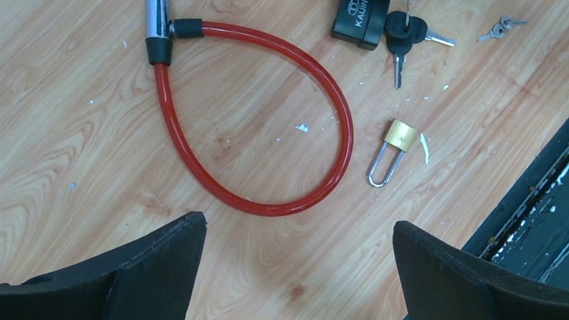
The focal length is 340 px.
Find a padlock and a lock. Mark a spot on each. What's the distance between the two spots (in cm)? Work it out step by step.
Padlock: at (401, 135), depth ~ 34.9 cm
Lock: at (358, 26), depth ~ 32.6 cm
Offset across the image ~ 11.5 cm
Depth offset = 34.9 - 32.6 = 2.3 cm
Distance = sqrt(offset across the image**2 + depth offset**2) = sqrt(11.5**2 + 2.3**2) = 11.7 cm
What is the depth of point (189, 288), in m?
0.132
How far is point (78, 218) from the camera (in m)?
0.324
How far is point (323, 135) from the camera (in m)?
0.352
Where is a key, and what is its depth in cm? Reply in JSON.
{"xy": [509, 22], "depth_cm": 37.2}
